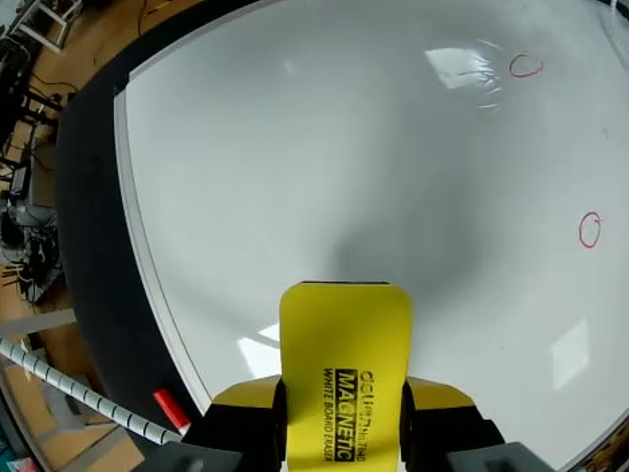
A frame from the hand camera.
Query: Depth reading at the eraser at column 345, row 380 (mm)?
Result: 86 millimeters.
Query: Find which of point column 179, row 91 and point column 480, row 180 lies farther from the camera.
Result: Point column 179, row 91.
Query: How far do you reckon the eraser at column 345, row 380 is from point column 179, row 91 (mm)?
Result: 251 millimeters.
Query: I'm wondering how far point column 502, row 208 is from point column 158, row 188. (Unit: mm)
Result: 259 millimeters.
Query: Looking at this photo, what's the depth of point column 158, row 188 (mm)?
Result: 200 millimeters.
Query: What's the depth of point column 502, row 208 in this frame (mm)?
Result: 167 millimeters.
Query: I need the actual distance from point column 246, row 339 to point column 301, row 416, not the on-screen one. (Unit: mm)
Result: 106 millimeters.
